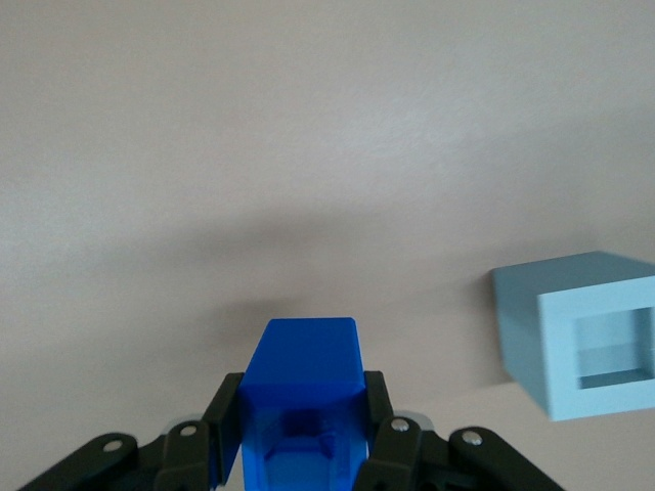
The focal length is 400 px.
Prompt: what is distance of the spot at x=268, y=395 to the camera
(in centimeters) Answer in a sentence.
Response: It's 13.8 centimeters away.

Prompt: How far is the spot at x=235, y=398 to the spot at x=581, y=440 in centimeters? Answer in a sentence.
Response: It's about 35.9 centimeters.

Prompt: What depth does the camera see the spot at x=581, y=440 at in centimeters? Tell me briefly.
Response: About 35.2 centimeters from the camera.

